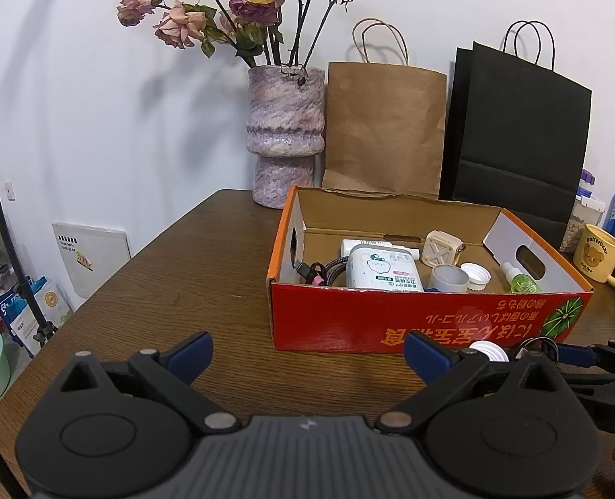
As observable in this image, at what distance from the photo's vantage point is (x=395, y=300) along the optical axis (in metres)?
0.201

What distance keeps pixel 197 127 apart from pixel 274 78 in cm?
26.4

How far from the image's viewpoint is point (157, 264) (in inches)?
13.43

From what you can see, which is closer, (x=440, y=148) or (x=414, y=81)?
(x=414, y=81)

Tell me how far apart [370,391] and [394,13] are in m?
0.580

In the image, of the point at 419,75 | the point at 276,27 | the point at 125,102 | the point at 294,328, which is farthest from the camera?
the point at 125,102

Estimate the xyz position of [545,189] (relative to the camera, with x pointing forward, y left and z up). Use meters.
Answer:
(0.384, -0.403, 0.107)

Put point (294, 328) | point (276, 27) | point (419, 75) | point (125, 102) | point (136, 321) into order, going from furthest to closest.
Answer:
point (125, 102), point (419, 75), point (276, 27), point (136, 321), point (294, 328)

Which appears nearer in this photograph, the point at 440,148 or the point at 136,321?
the point at 136,321

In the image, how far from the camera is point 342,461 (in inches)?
1.78

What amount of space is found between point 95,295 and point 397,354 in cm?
32.2

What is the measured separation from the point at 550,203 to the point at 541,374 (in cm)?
48.6

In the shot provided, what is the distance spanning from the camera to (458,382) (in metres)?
0.072

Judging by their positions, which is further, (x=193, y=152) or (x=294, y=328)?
(x=193, y=152)

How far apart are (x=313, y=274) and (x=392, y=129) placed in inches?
12.07

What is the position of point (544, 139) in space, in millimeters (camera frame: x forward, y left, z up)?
(352, -387, 185)

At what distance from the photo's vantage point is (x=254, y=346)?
23.9cm

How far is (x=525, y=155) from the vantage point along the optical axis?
1.230 feet

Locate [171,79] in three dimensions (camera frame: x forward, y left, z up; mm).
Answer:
(533, 297, 375)

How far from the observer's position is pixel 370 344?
0.228 m

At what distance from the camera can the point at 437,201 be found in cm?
39.6

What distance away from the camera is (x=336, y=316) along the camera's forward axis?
0.694ft

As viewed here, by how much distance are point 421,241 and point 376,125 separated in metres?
0.203
